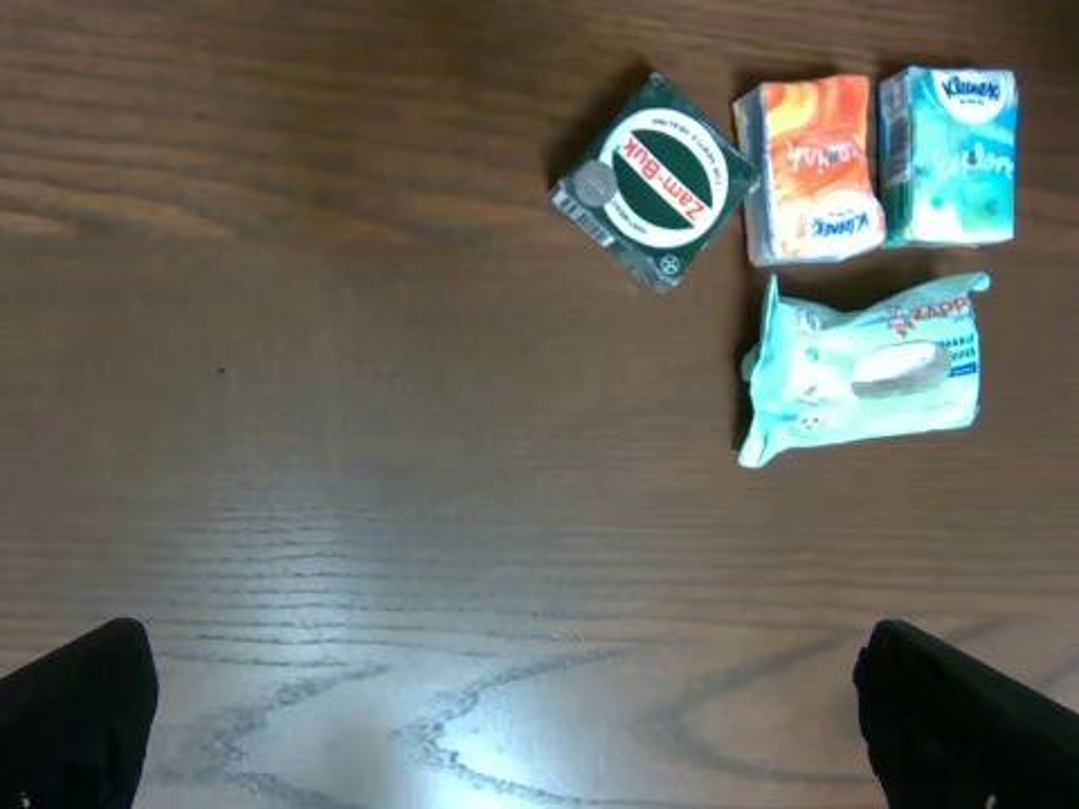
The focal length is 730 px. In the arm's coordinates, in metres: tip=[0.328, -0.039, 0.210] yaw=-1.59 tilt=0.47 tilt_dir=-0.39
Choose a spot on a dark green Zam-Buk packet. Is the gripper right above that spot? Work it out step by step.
Dark green Zam-Buk packet: pixel (657, 183)
Spot straight below the gripper: (406, 471)
Offset right in the picture ≈ 0.100 m
Offset up in the picture ≈ 0.120 m
Picture right, in the arm's axes = (cos(yaw), sin(yaw)) = (cos(-1.59), sin(-1.59)) = (-0.019, -1.000)
Picture up, in the arm's axes = (-sin(yaw), cos(yaw)) = (1.000, -0.019)
Move = offset right × picture right + offset up × picture up = 0.100 × (-0.019, -1.000) + 0.120 × (1.000, -0.019) = (0.118, -0.102) m
New position = tip + move = (0.328, -0.039) + (0.118, -0.102) = (0.446, -0.141) m
Distance to move = √(0.118² + (-0.102)²) = 0.156 m
Lined up (within 0.02 m)? 0.156 ≥ 0.02, so no
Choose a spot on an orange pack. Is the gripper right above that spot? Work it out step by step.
Orange pack: pixel (801, 120)
Spot straight below the gripper: (406, 471)
Offset right in the picture ≈ 0.158 m
Offset up in the picture ≈ 0.148 m
Picture right, in the arm's axes = (cos(yaw), sin(yaw)) = (cos(-1.59), sin(-1.59)) = (-0.019, -1.000)
Picture up, in the arm's axes = (-sin(yaw), cos(yaw)) = (1.000, -0.019)
Move = offset right × picture right + offset up × picture up = 0.158 × (-0.019, -1.000) + 0.148 × (1.000, -0.019) = (0.145, -0.161) m
New position = tip + move = (0.328, -0.039) + (0.145, -0.161) = (0.473, -0.200) m
Distance to move = √(0.145² + (-0.161)²) = 0.217 m
Lined up (within 0.02 m)? 0.217 ≥ 0.02, so no
